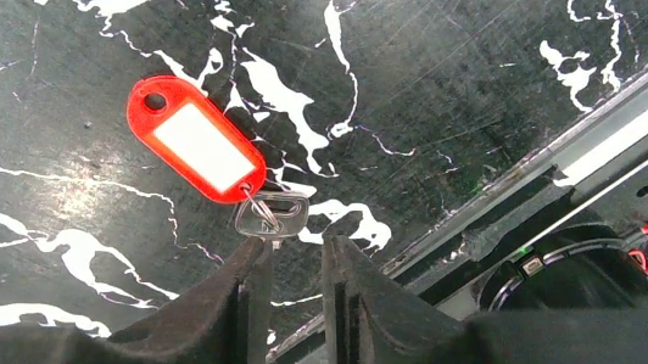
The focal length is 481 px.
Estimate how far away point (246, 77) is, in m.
0.13
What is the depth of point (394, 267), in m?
0.20
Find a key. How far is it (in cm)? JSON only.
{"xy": [273, 213], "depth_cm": 16.4}
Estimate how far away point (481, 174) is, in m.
0.17
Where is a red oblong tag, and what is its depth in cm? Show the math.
Position in the image: (200, 141)
Edges: (133, 85), (258, 191)
Apparent size = √((258 - 133)² + (191 - 85)²) = 164 px
Real size ≈ 5.0 cm
Distance = focal length · real size / apparent size = 481 · 5.0 / 164 = 14.7 cm
